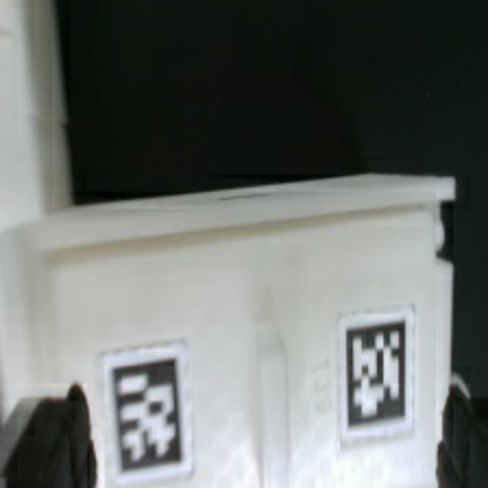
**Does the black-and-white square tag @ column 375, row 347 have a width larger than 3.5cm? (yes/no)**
No

